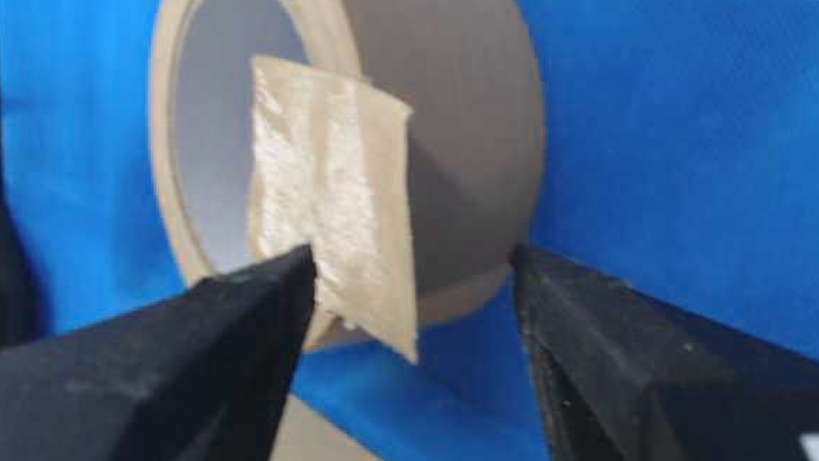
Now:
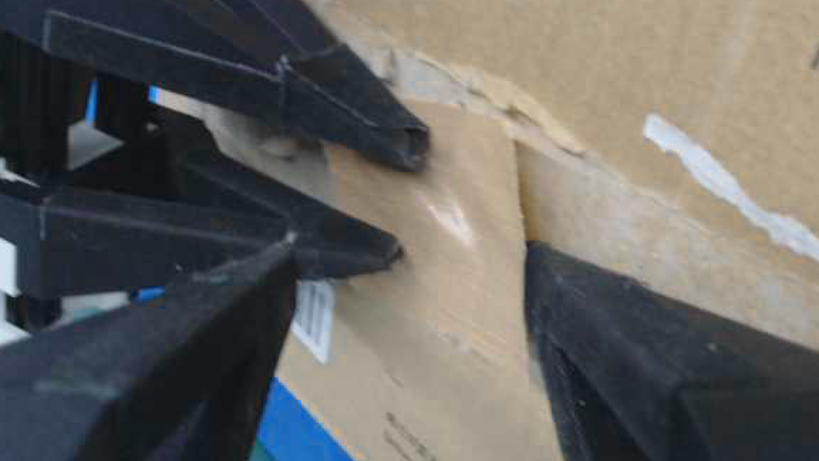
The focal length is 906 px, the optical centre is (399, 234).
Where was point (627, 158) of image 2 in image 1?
out of view
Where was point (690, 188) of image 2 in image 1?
out of view
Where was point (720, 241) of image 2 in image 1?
out of view
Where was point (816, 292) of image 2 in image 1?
out of view
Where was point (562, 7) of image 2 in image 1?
out of view
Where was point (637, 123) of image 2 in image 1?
out of view
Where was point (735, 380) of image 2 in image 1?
on the gripper
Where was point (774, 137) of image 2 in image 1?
out of view
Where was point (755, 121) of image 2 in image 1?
out of view
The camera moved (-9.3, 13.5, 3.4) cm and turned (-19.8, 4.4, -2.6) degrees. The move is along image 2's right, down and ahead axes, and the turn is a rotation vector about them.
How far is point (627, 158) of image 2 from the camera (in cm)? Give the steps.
Same point in image 1: out of view, so can't triangulate
Depth by eye ≈ 14.8 cm
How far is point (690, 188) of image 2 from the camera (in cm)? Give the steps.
Same point in image 1: out of view, so can't triangulate
Depth by eye ≈ 14.0 cm
